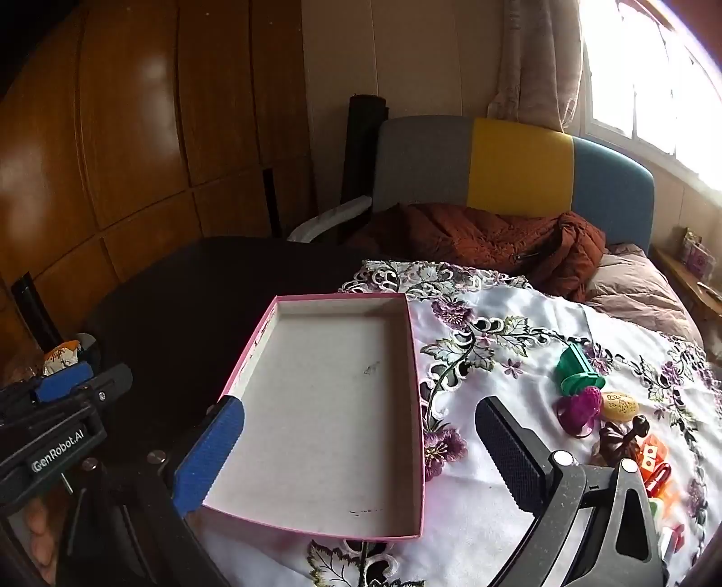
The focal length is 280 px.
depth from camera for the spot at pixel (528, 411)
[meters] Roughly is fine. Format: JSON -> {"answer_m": 0.24}
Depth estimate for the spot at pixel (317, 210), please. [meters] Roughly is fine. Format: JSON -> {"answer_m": 1.54}
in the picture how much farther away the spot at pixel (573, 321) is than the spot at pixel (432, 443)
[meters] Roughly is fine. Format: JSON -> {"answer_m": 0.12}
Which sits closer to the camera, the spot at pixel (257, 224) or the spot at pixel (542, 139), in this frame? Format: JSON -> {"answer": "spot at pixel (542, 139)"}
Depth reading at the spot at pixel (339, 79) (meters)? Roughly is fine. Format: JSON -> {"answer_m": 1.03}
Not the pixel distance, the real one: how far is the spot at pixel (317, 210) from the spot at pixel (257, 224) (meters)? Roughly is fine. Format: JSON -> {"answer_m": 0.47}
